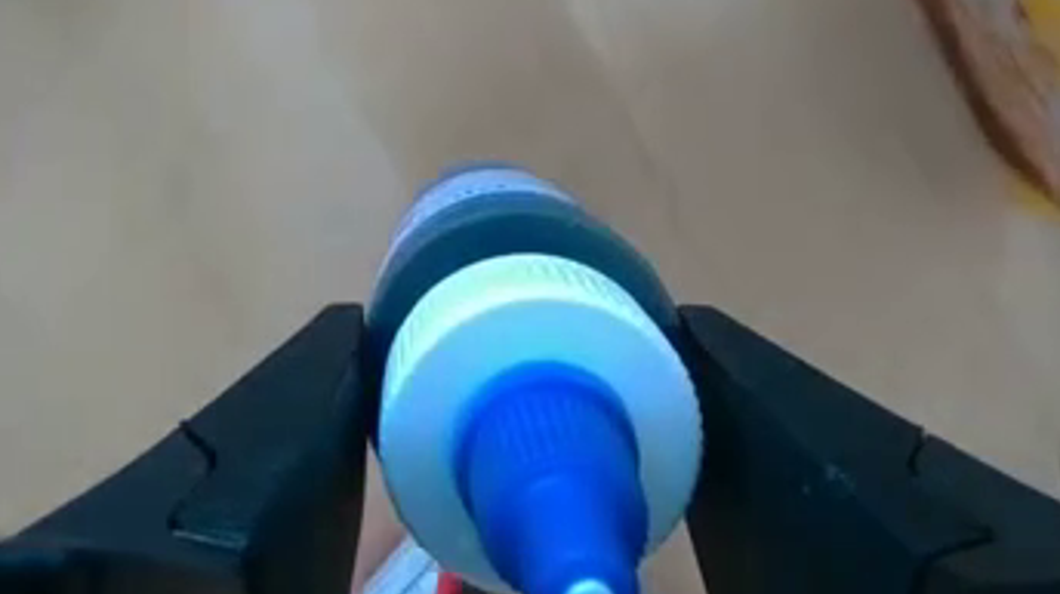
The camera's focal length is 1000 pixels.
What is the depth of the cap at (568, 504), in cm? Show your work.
True size ≈ 1.2 cm
Edges: (473, 519), (641, 493)
Size in the image = sqrt((641 - 473)^2 + (519 - 493)^2) = 170 px
Distance = focal length * true size / size in the image = 1000 * 1.2 / 170 = 7.1 cm
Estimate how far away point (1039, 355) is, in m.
0.20
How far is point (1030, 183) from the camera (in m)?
0.19
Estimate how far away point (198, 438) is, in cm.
7.3
